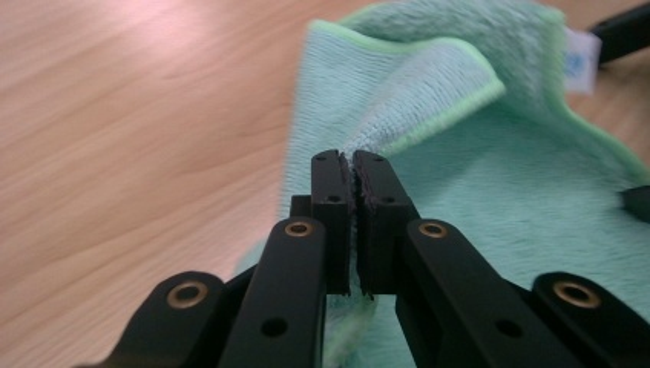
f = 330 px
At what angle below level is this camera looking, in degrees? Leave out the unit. 64
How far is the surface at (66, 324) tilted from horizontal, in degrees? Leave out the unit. 0
